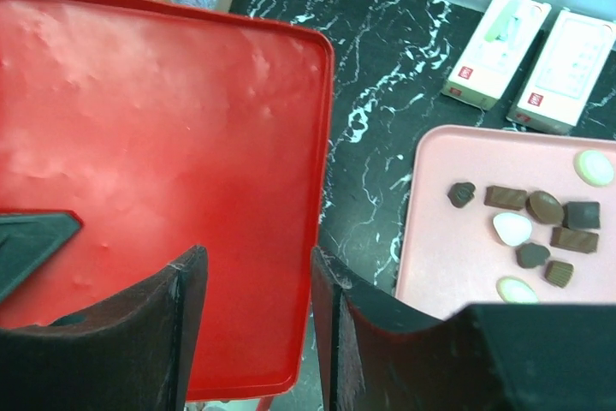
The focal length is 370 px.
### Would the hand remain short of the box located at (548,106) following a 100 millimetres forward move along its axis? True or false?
true

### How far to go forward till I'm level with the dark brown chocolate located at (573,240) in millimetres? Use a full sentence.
Along where the gripper points, the separation between its tips and the dark brown chocolate located at (573,240) is 121 millimetres.

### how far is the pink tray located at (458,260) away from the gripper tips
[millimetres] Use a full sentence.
The Euclidean distance from the gripper fingertips to the pink tray is 316 millimetres.

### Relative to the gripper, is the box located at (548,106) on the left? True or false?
false

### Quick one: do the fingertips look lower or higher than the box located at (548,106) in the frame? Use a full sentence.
The fingertips are lower in the frame.

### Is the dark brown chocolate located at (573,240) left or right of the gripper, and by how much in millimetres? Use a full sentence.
The left/right gap between the gripper fingers and the dark brown chocolate located at (573,240) measures 300 millimetres right.

